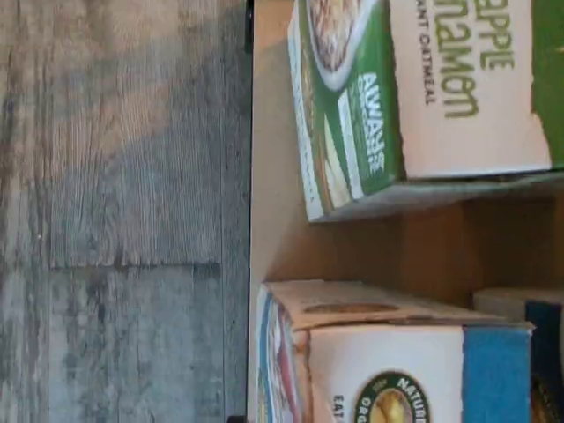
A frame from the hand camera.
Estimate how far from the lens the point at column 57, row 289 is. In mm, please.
Maybe 413 mm.
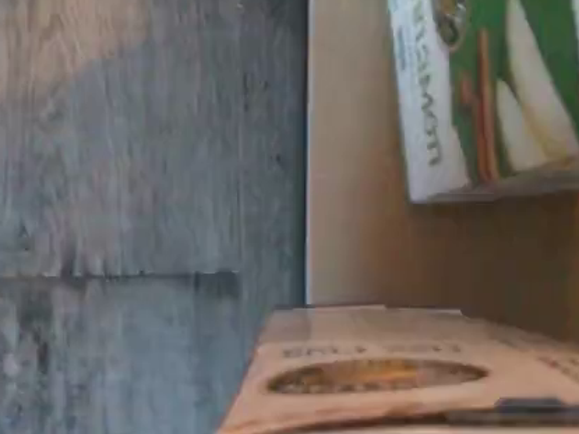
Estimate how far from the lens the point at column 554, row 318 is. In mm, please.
Maybe 320 mm.
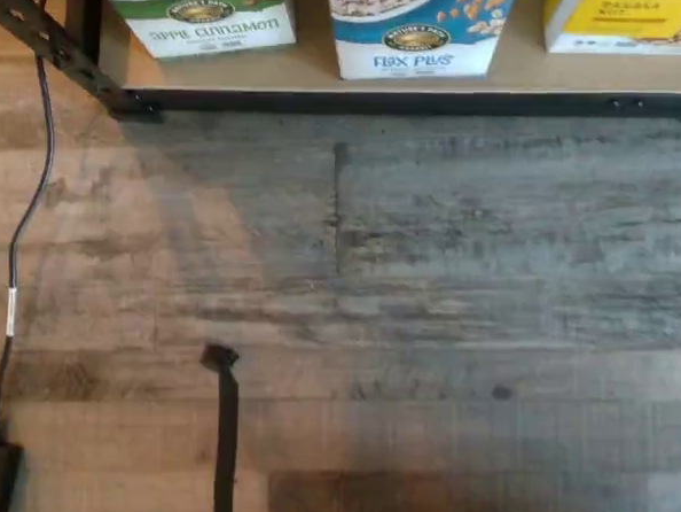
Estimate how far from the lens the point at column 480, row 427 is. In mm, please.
Maybe 644 mm.
